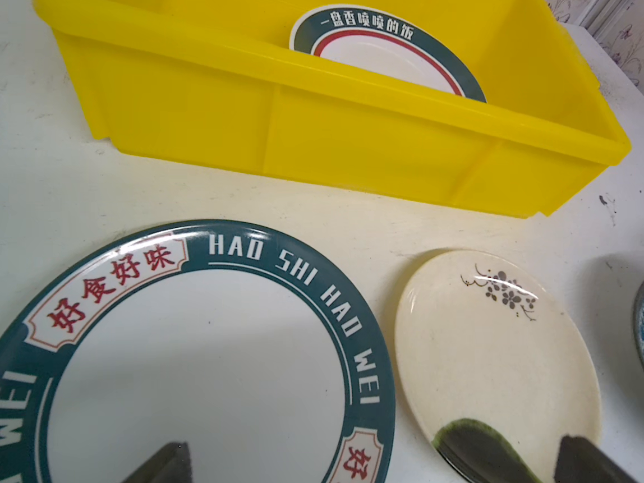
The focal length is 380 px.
Which way should the wrist camera pan, right or left, to push the teal-rimmed plate seen at (x=196, y=380) out of the image soonest?

right

In a selfie-style mirrored version of this photo, is the teal-rimmed plate seen at (x=196, y=380) on the right side?

yes

